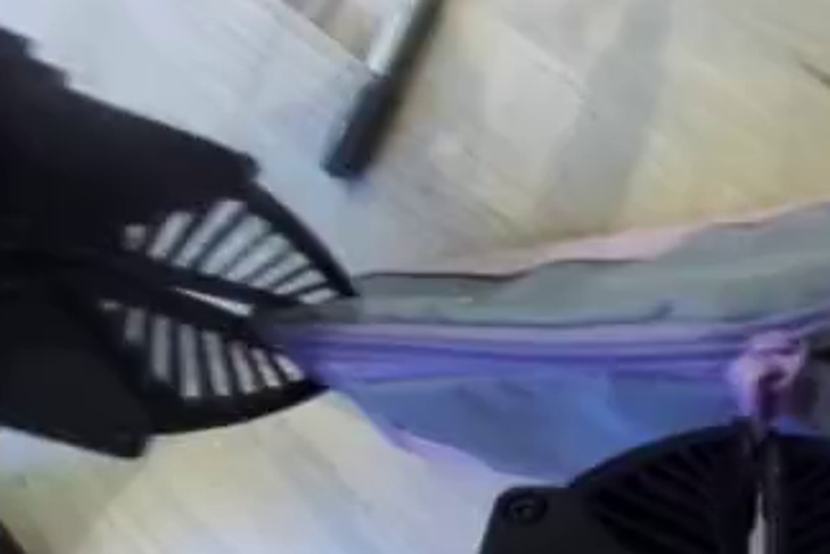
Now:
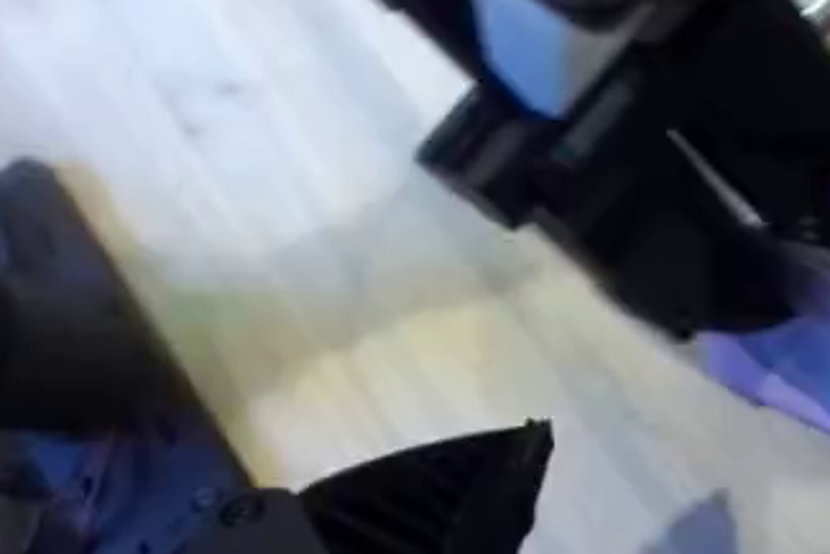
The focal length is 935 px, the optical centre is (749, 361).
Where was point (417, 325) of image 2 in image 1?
[167, 454]
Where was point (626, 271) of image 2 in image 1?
[26, 416]
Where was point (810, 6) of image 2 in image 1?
[397, 20]
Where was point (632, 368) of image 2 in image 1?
[336, 446]
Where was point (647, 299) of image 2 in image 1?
[71, 427]
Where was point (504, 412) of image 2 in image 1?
[247, 518]
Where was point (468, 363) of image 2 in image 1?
[212, 479]
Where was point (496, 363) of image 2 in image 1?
[232, 473]
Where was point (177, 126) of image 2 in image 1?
out of view
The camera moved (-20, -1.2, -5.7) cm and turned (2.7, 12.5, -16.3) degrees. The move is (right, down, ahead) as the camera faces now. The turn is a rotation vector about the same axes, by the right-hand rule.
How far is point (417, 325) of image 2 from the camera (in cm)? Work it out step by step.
In image 1: (167, 454)
Lens distortion: small
With the camera's turn undone = (167, 454) rotated by (-2.7, -12.5, 16.3) degrees = (-176, 288)
Shift in x = -176 - 417 = -593 px
Pixels from centre = -176 - 749 = -925 px
Depth = (focal length * move right - pixels from centre * move ahead) / shift = (935 * (-20) - (-925) * (-5.7)) / (-593) = (-18700 - 5272.5) / (-593) = -23972.5 / (-593) = 40.4 cm
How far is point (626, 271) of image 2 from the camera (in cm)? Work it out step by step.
In image 1: (26, 416)
Lens distortion: small
With the camera's turn undone = (26, 416) rotated by (-2.7, -12.5, 16.3) degrees = (-358, 191)
Shift in x = -358 - 626 = -984 px
Pixels from centre = -358 - 749 = -1107 px
Depth = (focal length * move right - pixels from centre * move ahead) / shift = (935 * (-20) - (-1107) * (-5.7)) / (-984) = (-18700 - 6309.9) / (-984) = -25009.9 / (-984) = 25.4 cm
